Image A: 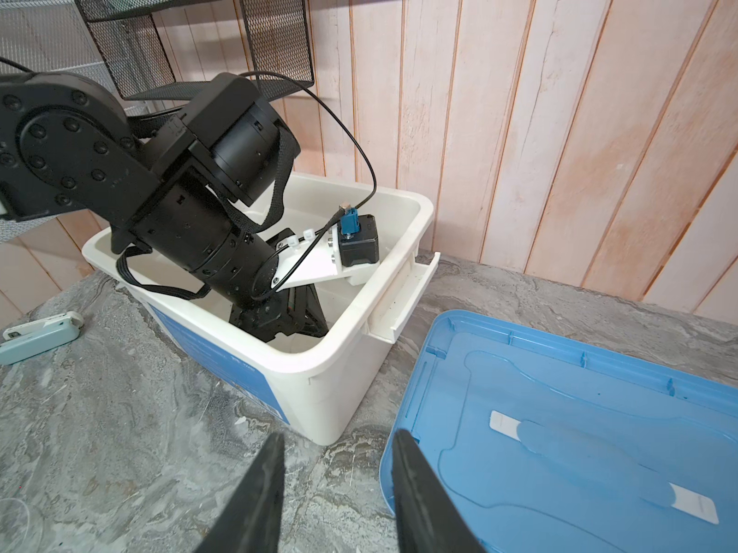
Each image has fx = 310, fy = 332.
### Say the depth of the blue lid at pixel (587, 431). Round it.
Maybe 33 cm.

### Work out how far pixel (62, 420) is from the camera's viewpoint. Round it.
Looks like 34 cm.

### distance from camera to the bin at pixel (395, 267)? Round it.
It's 25 cm away.

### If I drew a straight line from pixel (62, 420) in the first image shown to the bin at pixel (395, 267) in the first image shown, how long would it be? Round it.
~44 cm

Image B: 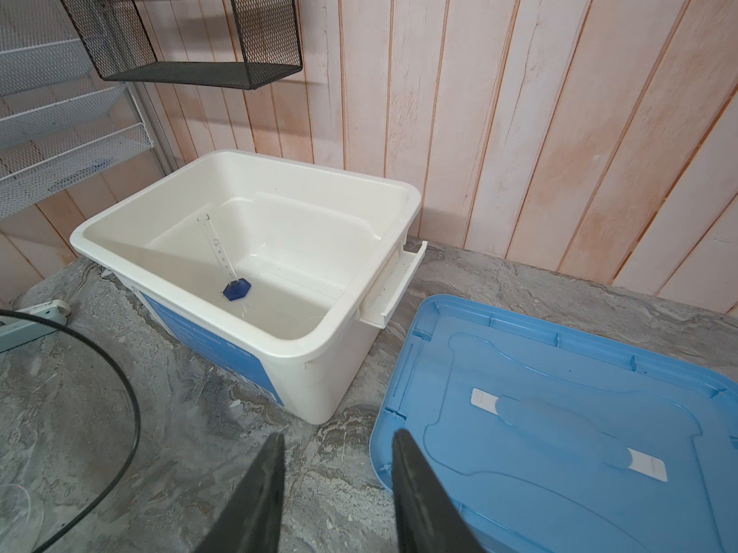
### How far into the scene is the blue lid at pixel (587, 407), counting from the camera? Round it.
35 cm, roughly.

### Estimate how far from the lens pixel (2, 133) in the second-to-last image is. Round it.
Roughly 12 cm from the viewpoint.

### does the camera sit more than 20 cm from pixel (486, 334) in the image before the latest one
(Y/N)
Y

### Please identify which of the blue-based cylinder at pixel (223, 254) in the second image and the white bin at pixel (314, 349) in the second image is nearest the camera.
The white bin is nearer.

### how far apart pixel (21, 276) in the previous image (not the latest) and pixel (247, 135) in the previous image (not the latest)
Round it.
67 cm or so.

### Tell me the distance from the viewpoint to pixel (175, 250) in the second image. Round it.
Pixel (175, 250) in the second image sits about 41 cm away.

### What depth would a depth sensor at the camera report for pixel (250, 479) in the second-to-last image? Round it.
That's 7 cm.

